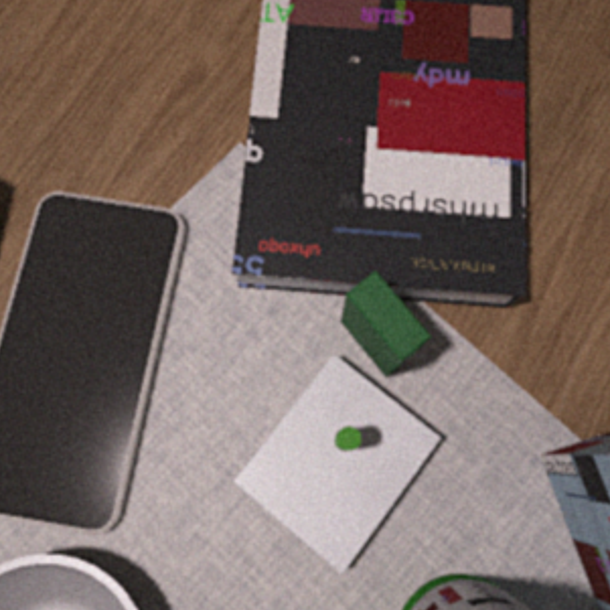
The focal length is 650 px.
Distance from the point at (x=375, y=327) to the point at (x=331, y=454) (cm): 6.2 centimeters
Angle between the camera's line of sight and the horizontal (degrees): 77°
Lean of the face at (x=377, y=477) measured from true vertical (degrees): 90°
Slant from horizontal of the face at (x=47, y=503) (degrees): 0°
